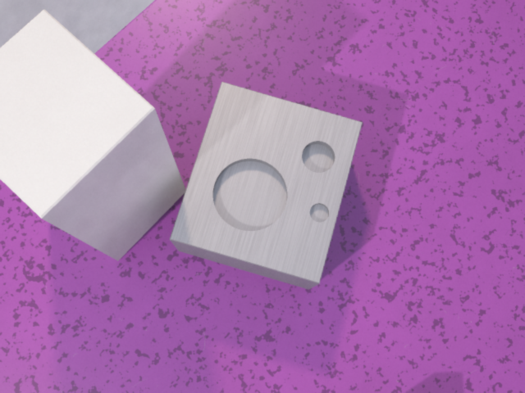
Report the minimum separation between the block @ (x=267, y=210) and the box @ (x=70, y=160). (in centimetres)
0.8
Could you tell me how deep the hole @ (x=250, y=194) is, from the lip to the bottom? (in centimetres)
0.6
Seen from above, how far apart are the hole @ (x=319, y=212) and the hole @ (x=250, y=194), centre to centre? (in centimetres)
4.3
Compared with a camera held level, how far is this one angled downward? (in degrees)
77
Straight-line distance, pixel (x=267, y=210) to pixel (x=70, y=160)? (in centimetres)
14.0
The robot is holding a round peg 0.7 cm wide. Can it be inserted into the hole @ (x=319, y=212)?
yes
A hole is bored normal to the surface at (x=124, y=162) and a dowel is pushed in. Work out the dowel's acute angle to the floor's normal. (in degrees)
90
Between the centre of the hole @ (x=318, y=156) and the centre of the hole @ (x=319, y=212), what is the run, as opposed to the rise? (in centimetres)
3.5
